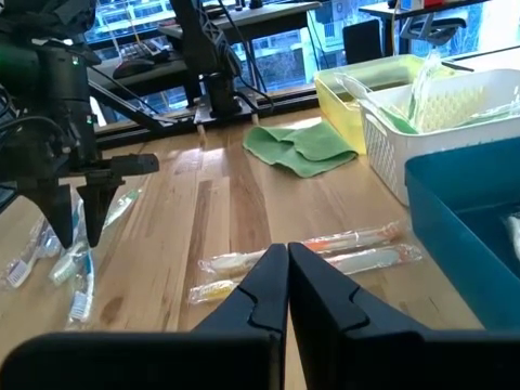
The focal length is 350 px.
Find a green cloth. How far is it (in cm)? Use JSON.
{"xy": [310, 150], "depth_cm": 50.5}
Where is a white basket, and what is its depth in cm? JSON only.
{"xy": [466, 93], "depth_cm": 43.6}
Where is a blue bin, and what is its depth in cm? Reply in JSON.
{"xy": [469, 182], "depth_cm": 32.8}
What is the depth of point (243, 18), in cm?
104.4
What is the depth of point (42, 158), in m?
0.304
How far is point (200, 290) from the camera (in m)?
0.313
